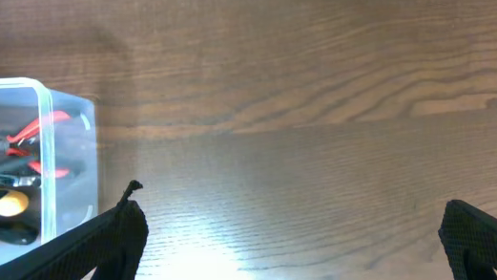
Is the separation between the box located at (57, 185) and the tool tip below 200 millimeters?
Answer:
no
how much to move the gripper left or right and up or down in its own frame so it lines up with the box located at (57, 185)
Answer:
left by 222 millimeters, then down by 113 millimeters
